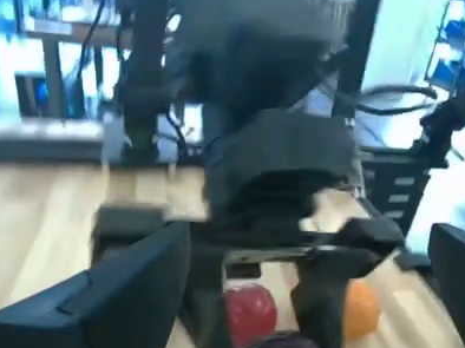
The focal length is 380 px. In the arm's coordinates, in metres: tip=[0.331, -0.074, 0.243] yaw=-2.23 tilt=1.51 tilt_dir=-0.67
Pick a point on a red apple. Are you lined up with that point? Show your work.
Red apple: pixel (249, 301)
Where the gripper would land if lowered straight down: below the picture
Offset right in the picture ≈ -0.018 m
Offset up in the picture ≈ 0.191 m
Picture right, in the arm's axes = (cos(yaw), sin(yaw)) = (cos(-2.23), sin(-2.23)) = (-0.612, -0.790)
Picture up, in the arm's axes = (-sin(yaw), cos(yaw)) = (0.790, -0.612)
Move = offset right × picture right + offset up × picture up = -0.018 × (-0.612, -0.790) + 0.191 × (0.790, -0.612) = (0.162, -0.103) m
Target = tip + move = (0.331, -0.074) + (0.162, -0.103) = (0.493, -0.177) m
Length of the move = √(0.162² + (-0.103)²) = 0.192 m
Lined up (within 0.02 m)? 0.192 ≥ 0.02, so no
